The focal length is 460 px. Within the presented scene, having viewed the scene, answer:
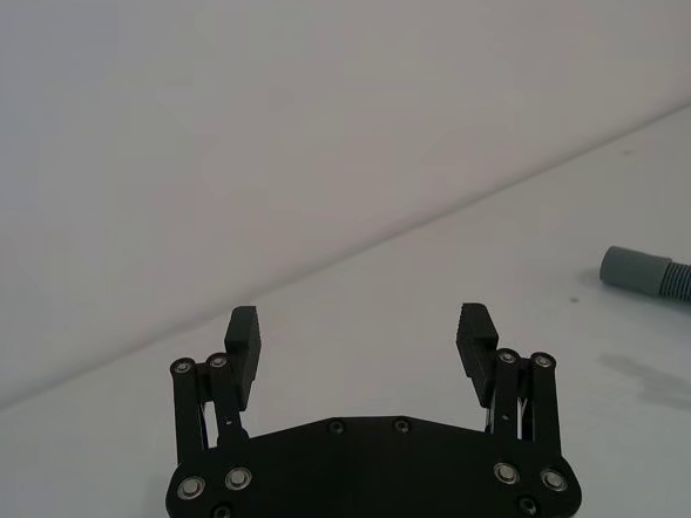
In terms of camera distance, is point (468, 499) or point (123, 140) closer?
point (468, 499)

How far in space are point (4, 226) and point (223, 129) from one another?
0.142 meters

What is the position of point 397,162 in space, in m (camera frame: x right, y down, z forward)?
(0.045, -0.085, 0.407)

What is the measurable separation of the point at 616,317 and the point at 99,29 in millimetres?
366

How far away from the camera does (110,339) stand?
0.327 metres

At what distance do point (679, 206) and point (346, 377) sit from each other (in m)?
0.363

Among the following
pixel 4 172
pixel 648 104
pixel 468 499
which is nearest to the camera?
pixel 468 499

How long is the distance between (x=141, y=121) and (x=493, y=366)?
0.806 feet

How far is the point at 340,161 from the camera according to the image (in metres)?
0.375

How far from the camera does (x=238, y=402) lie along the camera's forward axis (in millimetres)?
136

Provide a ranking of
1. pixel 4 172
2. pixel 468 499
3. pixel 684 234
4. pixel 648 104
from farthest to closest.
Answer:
pixel 648 104 → pixel 684 234 → pixel 4 172 → pixel 468 499

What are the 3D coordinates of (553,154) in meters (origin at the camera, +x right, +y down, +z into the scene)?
(0.235, -0.119, 0.523)

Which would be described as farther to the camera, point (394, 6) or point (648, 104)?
point (648, 104)

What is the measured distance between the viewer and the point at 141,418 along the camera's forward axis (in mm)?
283

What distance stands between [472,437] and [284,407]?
0.187m

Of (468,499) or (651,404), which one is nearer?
(468,499)

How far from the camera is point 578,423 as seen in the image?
0.251 m

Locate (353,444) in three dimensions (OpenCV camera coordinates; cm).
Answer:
(0.2, 4.4, 10.7)

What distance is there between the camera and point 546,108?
485 mm

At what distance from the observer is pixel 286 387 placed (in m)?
0.290

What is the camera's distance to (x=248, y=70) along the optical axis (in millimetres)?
302

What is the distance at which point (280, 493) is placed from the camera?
0.096 meters

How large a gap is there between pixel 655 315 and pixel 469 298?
0.124 metres
